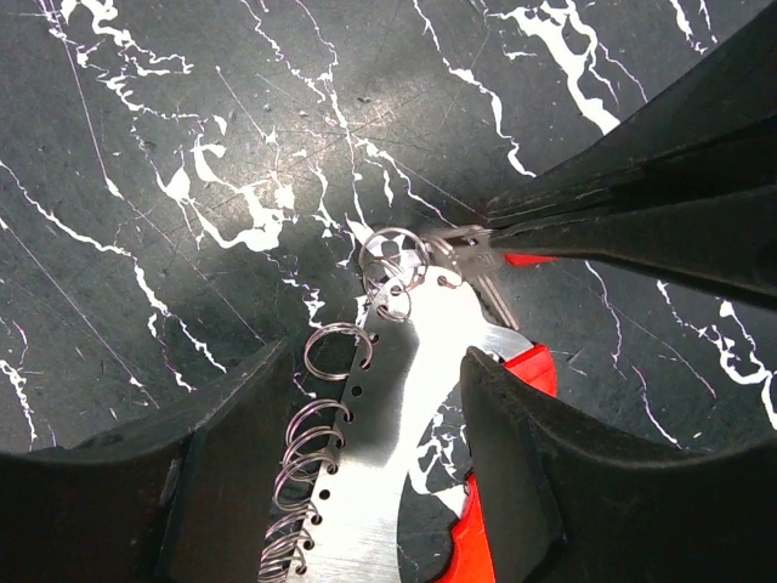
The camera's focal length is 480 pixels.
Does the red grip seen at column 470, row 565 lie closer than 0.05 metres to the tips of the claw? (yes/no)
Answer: no
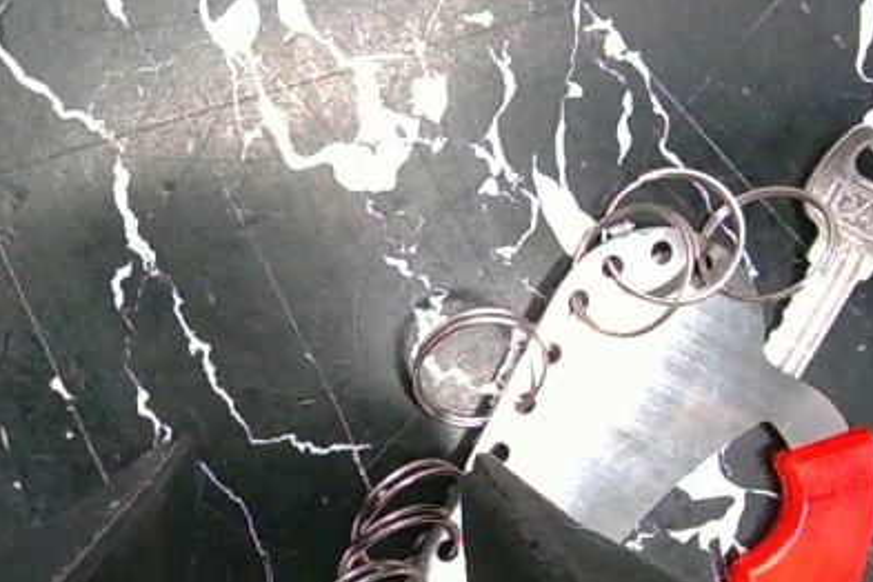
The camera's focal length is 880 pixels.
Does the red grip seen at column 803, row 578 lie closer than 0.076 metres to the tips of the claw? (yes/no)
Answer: no
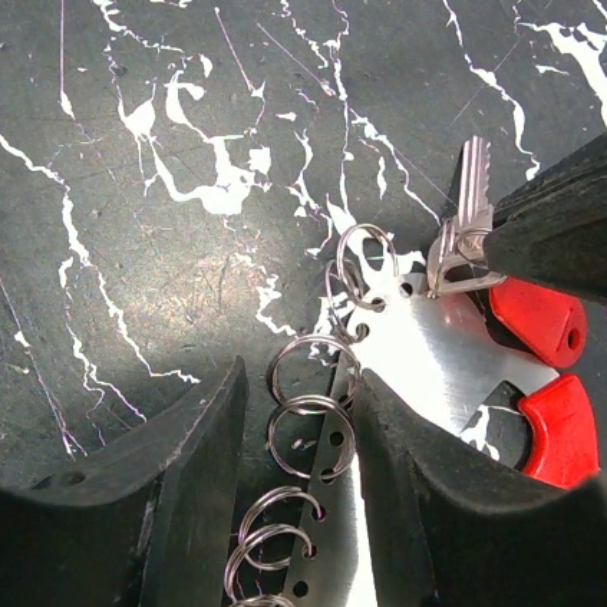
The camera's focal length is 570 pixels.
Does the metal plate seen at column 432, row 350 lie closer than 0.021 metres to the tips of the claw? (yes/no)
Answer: no
